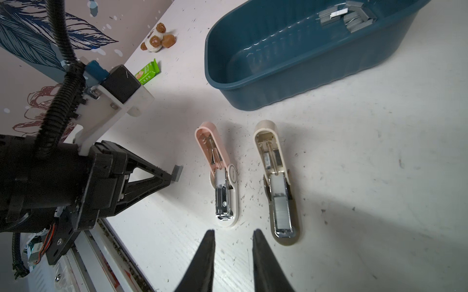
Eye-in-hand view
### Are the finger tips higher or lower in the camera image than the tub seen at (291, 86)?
lower

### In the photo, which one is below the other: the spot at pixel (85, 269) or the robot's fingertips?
the spot at pixel (85, 269)

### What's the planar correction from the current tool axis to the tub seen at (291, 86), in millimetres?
74 mm right; 55 mm up

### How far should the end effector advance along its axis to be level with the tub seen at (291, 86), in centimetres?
14.8 cm

